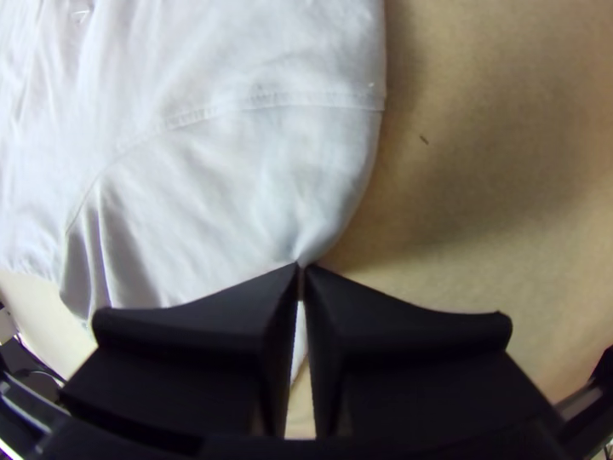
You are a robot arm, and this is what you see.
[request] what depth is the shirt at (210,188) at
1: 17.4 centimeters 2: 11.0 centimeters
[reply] 2
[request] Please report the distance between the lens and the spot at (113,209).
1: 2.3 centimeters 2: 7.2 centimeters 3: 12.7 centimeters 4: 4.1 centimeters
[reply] 3
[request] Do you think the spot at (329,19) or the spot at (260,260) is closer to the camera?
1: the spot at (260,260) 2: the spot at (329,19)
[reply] 2
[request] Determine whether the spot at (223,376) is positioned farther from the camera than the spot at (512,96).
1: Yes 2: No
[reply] 2
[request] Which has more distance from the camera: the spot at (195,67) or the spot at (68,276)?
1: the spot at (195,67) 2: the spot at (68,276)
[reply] 2
